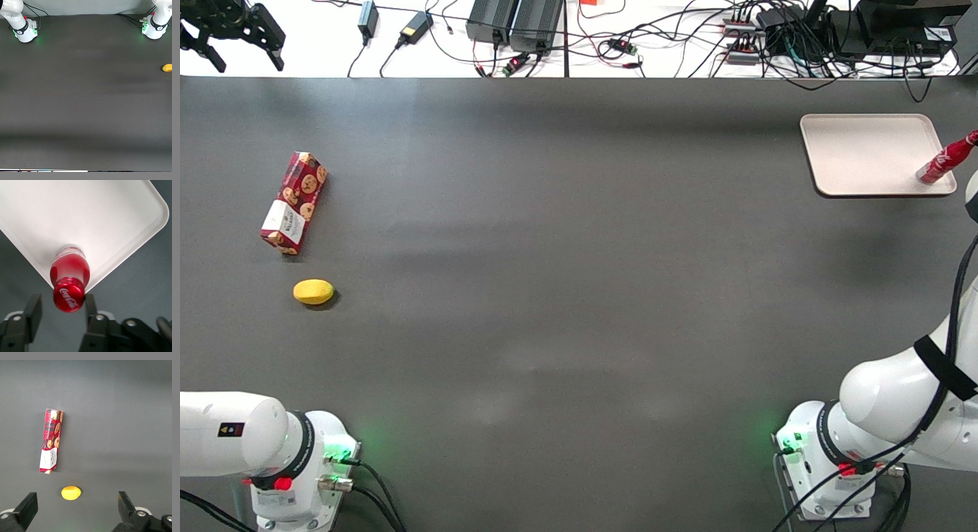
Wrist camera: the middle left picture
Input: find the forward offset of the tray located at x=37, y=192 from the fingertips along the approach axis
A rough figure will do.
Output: 17cm
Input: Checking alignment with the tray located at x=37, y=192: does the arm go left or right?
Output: left
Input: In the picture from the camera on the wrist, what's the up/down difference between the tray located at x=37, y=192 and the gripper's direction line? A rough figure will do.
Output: 12cm up
